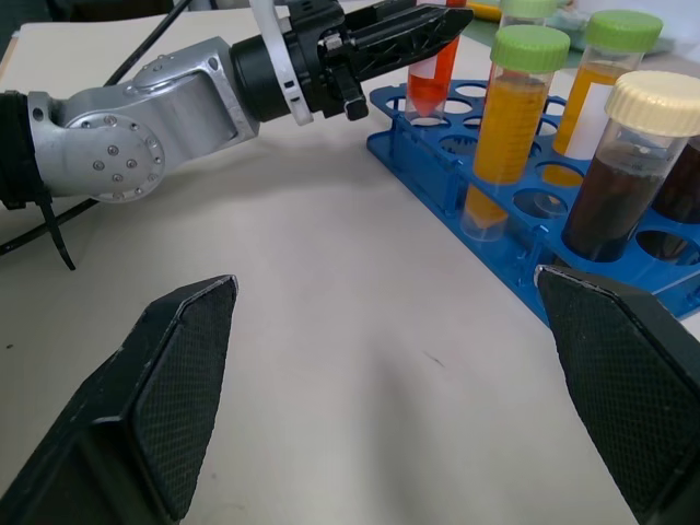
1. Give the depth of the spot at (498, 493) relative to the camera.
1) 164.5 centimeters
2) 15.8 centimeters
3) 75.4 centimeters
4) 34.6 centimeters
2
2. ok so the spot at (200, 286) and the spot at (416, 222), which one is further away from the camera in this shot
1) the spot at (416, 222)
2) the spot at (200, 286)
1
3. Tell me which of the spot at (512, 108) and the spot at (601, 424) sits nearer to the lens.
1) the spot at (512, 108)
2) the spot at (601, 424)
2
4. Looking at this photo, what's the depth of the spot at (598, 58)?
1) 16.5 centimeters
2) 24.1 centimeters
2
